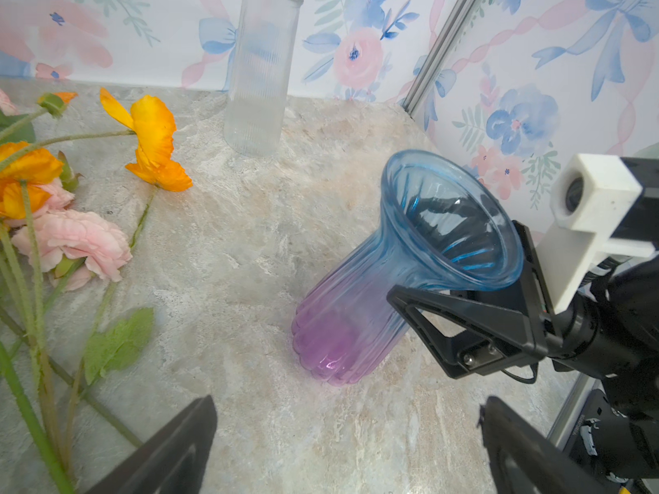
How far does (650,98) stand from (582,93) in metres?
0.102

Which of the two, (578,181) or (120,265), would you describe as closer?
(578,181)

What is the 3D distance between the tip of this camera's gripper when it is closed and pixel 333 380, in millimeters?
216

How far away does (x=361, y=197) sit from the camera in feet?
1.639

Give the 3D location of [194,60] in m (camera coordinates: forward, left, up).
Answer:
(0.495, 0.229, 0.298)

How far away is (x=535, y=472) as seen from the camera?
0.064 metres

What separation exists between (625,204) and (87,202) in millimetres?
454

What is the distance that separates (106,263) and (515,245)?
0.338 metres

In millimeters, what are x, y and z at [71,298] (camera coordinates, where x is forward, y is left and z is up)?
(269, 236, -44)

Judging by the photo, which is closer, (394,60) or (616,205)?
(616,205)

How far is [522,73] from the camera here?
1.969ft

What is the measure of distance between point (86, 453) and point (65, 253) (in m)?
0.149

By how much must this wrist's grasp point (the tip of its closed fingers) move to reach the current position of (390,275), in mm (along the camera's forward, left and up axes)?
(95, -37, 35)

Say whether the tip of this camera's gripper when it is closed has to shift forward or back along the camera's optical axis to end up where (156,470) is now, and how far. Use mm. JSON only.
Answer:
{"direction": "back", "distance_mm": 25}

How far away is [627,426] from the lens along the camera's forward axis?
0.326 metres

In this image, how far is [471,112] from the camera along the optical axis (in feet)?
2.318

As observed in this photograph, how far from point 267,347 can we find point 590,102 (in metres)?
0.721

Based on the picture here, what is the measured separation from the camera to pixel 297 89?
62.8cm

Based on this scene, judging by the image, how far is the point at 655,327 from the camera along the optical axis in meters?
0.157

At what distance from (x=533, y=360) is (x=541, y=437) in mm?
100

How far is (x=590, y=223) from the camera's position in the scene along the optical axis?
5.16 inches

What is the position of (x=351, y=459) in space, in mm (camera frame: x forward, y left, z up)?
(269, -22, -197)

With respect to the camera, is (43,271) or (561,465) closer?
(561,465)

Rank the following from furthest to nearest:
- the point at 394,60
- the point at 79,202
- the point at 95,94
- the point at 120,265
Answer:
the point at 394,60
the point at 95,94
the point at 79,202
the point at 120,265

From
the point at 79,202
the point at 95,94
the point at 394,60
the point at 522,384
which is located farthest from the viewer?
the point at 394,60

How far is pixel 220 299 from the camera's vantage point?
1.030ft

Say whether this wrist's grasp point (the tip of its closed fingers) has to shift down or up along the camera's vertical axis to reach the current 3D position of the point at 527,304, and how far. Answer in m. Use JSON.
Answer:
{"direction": "up", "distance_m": 0.021}
